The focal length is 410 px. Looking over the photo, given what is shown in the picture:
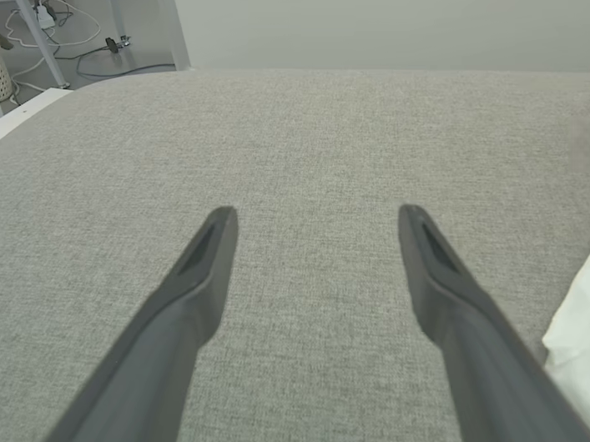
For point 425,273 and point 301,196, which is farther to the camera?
point 301,196

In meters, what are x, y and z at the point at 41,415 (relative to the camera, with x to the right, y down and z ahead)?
(-0.101, 0.077, 0.165)

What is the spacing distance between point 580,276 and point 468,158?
9.7 centimetres

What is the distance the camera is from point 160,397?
0.066 meters

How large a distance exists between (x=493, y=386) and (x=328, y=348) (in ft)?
0.374

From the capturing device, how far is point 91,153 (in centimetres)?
29.8

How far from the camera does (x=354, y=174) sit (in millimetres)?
245

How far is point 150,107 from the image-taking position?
1.125 feet

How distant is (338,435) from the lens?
0.151 metres

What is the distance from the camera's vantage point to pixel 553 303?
0.176 m

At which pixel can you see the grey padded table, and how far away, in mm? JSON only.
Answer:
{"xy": [284, 130], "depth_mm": 289}

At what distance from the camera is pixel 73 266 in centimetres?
21.7

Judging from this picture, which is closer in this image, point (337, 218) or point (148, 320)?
point (148, 320)

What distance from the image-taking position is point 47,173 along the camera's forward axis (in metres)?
0.286

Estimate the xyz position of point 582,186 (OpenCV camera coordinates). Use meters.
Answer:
(0.161, -0.019, 0.223)

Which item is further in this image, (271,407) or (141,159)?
(141,159)

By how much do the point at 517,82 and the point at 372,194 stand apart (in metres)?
0.203

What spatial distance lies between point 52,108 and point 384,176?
33.4 cm
